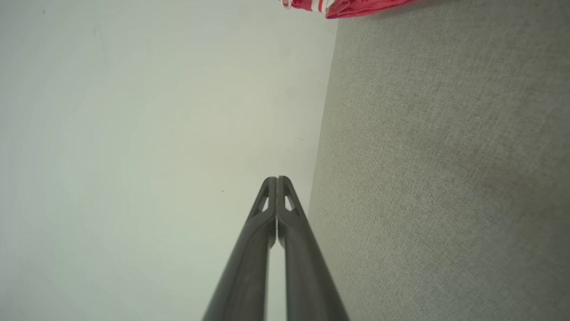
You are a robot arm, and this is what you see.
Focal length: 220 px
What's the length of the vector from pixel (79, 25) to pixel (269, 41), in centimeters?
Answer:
They're about 33.6 centimeters apart.
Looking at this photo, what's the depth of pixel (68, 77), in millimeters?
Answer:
I'd estimate 388 millimeters.
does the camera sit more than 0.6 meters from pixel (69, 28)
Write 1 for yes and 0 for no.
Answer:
0
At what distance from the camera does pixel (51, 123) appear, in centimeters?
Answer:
Looks like 40.9 centimeters.
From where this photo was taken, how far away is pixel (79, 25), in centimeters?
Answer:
36.1 centimeters.
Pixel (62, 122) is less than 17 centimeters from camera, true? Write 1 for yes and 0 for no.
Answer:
0
